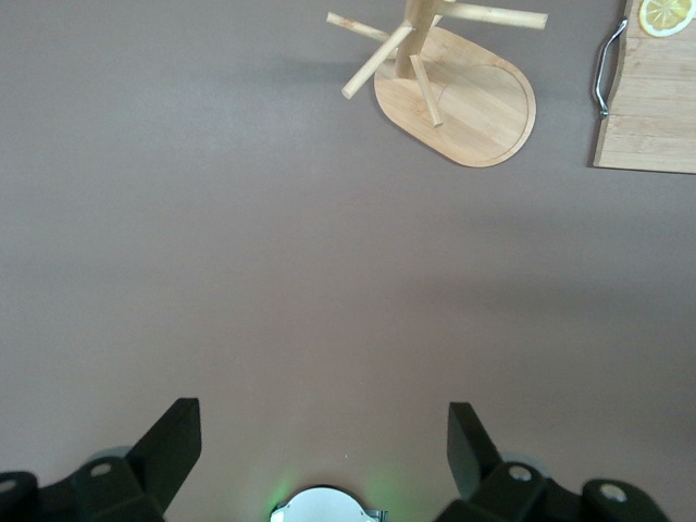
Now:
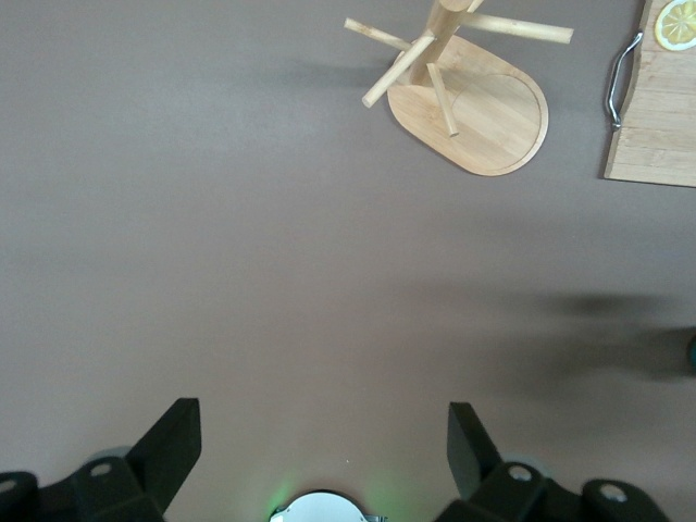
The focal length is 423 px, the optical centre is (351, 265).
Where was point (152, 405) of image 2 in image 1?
[151, 404]
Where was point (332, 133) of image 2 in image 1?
[321, 128]
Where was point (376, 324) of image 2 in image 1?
[371, 318]
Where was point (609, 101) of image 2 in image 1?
[596, 89]
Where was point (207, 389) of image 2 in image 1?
[206, 389]
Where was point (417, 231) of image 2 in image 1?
[408, 224]
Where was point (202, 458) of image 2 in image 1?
[202, 457]
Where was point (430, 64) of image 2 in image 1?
[412, 56]
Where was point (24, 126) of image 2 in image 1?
[16, 130]
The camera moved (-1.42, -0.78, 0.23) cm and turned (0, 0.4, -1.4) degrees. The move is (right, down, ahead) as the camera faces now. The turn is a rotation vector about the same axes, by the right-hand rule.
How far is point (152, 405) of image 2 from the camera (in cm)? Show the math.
Same point in image 1: (151, 404)
Lens distortion: small
Without the rotation = (151, 404) rotated by (0, -0.4, 1.4) degrees = (144, 399)
Disparity in x = 144 - 152 = -8 px, too small to triangulate
Depth: about 69.5 cm
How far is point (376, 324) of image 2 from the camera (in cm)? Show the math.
Same point in image 1: (371, 318)
Lens distortion: small
Without the rotation = (371, 318) rotated by (0, -0.4, 1.4) degrees = (367, 318)
Disparity in x = 367 - 376 = -9 px, too small to triangulate
Depth: about 63.5 cm
